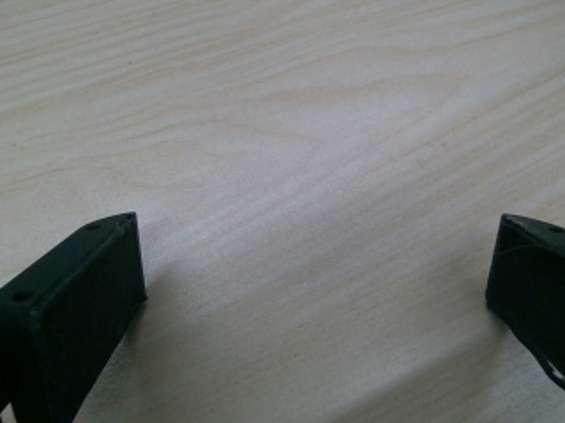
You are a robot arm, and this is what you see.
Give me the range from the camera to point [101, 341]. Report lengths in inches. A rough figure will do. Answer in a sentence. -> It's 3 in away.
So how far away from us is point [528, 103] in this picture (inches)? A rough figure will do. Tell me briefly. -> Looks like 5 in.
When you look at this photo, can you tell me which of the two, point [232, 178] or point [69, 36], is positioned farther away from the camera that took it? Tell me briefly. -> Point [69, 36], I'd say.
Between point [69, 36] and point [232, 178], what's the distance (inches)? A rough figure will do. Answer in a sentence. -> It's about 4 in.
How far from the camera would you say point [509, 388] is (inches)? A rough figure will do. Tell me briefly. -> Close to 4 in.
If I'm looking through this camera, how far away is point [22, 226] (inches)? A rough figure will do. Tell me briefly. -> Approximately 4 in.
